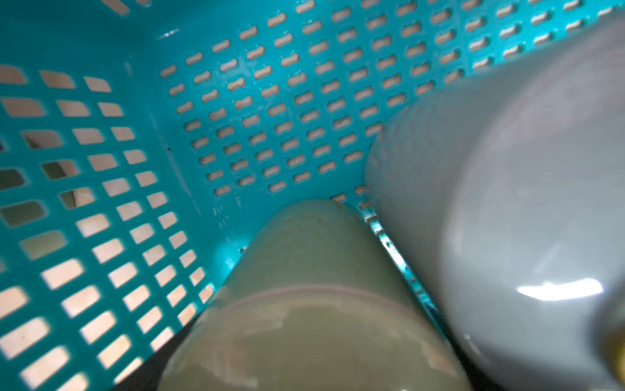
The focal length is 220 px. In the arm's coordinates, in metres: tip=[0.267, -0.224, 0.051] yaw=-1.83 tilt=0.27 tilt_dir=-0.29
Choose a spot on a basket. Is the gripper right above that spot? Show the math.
Basket: at (183, 116)
Where the gripper would land: (315, 264)
Gap right in the image ≈ -0.071 m
Gap up in the image ≈ 0.084 m
Image right, in the arm's axes = (cos(yaw), sin(yaw)) = (cos(-1.83), sin(-1.83)) = (-0.256, -0.967)
Image up, in the arm's axes = (-sin(yaw), cos(yaw)) = (0.967, -0.256)
Move = gap right × image right + gap up × image up = -0.071 × (-0.256, -0.967) + 0.084 × (0.967, -0.256) = (0.099, 0.047) m
New position = tip + move = (0.267, -0.224) + (0.099, 0.047) = (0.366, -0.177) m
Distance to move = √(0.099² + 0.047²) = 0.110 m
Lined up (within 0.02 m)? 0.110 ≥ 0.02, so no
